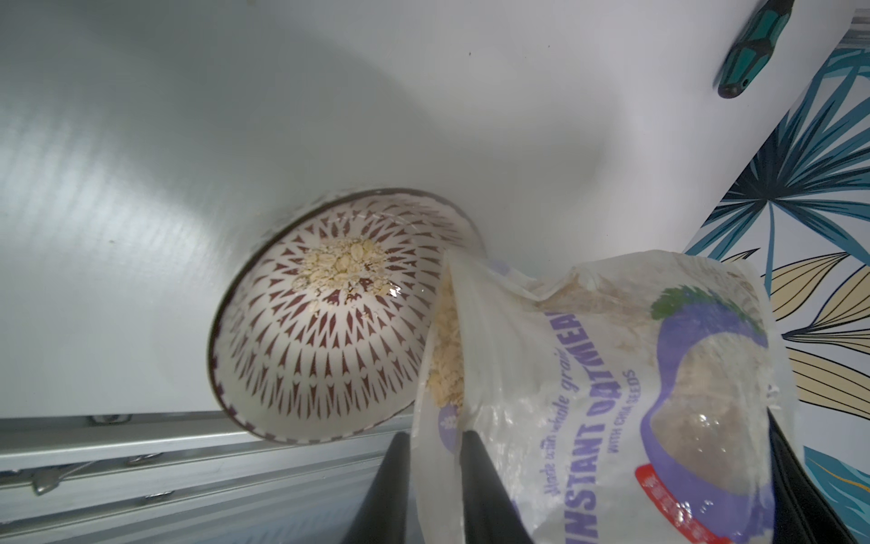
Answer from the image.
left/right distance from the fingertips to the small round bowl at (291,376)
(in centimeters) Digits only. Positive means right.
-6.5

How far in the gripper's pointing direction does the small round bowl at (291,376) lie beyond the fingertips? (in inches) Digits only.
1.6

